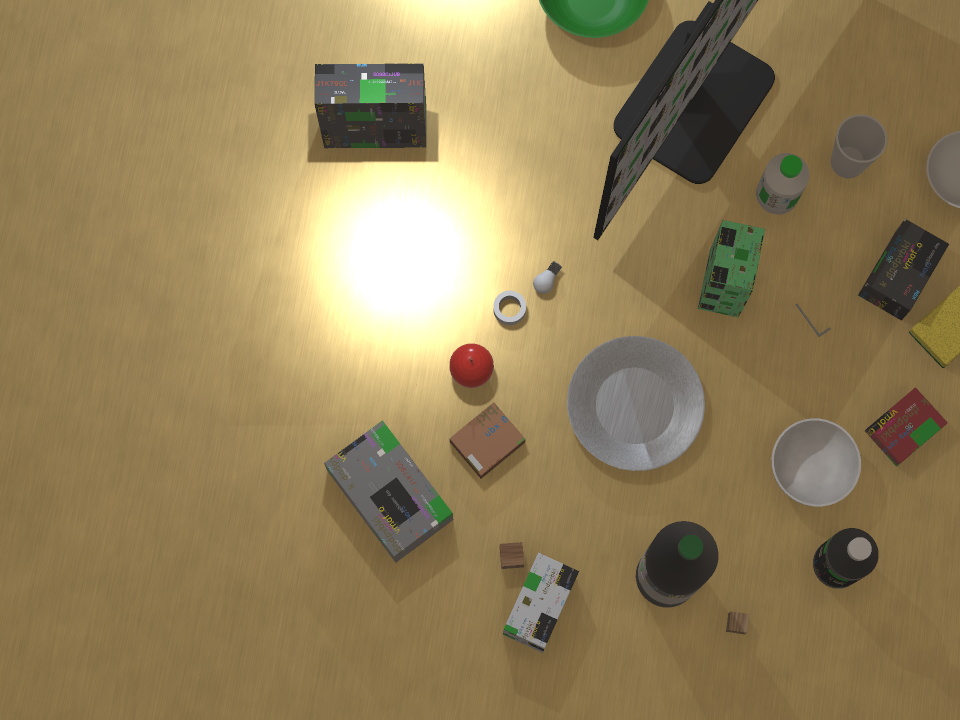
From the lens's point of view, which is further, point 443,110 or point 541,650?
point 443,110

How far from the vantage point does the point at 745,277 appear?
103.95 inches

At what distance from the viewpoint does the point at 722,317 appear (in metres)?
2.783

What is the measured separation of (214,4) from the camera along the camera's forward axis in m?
2.893

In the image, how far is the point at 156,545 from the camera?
106.43 inches

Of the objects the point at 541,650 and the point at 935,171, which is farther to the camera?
the point at 935,171

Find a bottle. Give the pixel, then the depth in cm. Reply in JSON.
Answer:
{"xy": [845, 558], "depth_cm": 256.3}

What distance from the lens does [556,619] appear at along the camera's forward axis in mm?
2604

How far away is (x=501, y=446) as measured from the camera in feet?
8.893

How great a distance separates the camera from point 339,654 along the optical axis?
8.757ft

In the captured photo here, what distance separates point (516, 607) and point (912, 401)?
2.110ft

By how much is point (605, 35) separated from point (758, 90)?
0.801ft

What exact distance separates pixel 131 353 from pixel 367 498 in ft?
1.373

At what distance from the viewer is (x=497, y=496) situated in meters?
2.721

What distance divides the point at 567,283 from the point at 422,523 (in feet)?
1.390

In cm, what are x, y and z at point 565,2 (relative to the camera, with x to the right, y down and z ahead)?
(12.9, -54.1, 289.0)

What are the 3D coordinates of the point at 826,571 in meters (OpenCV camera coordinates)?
(0.476, 0.291, 2.627)
